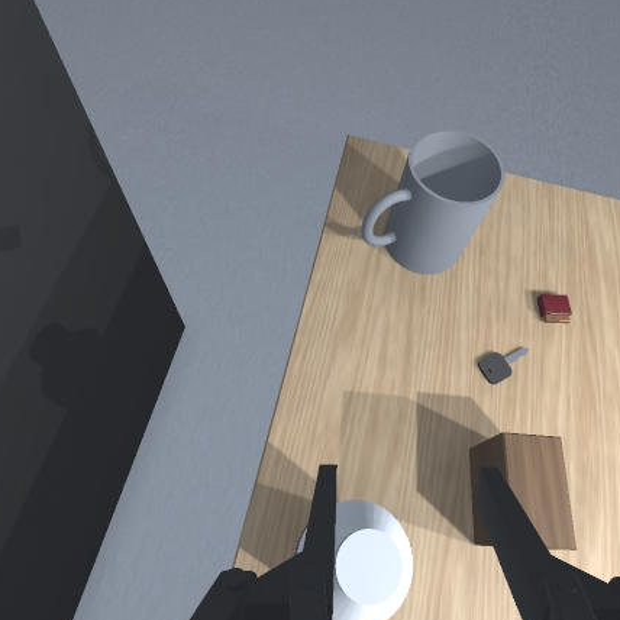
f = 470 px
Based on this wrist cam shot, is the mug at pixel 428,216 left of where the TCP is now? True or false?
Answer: False.
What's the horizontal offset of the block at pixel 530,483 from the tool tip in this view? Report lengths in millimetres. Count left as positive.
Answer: -103
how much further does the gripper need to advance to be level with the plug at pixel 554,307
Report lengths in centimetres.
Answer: 30.5
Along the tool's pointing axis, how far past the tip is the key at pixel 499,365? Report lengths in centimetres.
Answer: 26.6
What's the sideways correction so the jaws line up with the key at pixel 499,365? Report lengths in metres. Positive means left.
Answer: -0.116
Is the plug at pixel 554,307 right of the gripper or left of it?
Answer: right
